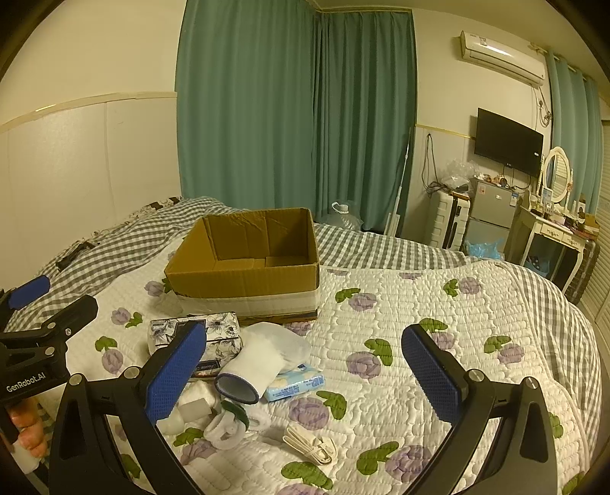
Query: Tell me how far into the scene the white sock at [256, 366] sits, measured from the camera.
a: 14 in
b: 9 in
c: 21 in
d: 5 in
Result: b
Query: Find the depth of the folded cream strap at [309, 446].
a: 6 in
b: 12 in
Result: a
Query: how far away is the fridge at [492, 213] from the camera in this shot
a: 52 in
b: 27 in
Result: a
